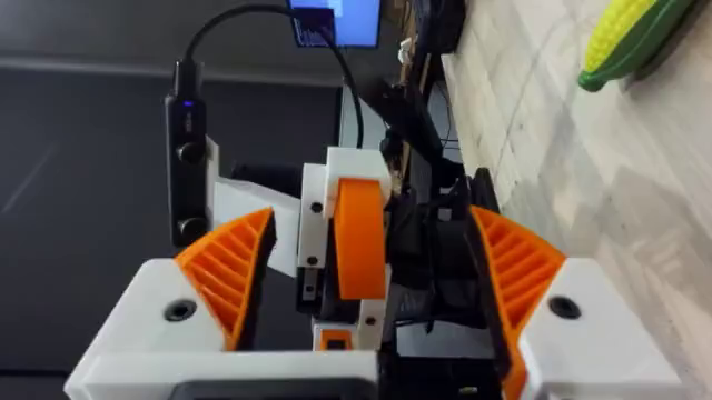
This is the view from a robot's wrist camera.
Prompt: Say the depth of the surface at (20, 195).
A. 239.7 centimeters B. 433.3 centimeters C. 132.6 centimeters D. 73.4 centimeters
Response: A.

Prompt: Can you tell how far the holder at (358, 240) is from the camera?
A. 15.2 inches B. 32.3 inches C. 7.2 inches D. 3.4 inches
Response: C.

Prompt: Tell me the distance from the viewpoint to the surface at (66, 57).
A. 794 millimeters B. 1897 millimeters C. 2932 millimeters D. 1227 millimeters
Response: C.

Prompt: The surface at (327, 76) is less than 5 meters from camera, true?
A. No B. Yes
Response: B.

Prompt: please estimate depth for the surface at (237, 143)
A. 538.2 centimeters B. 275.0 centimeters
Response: B.

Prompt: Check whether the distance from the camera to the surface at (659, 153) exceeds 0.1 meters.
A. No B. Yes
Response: B.

